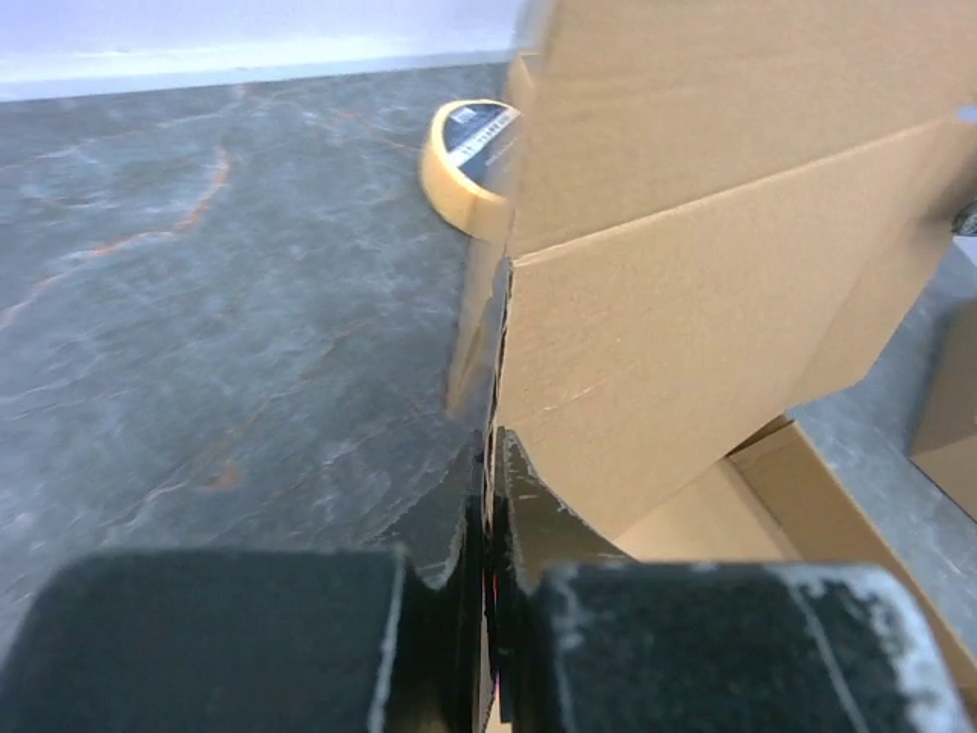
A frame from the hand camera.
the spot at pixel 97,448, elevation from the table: 0.0 cm
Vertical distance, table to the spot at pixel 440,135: 4.0 cm
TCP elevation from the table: 18.5 cm
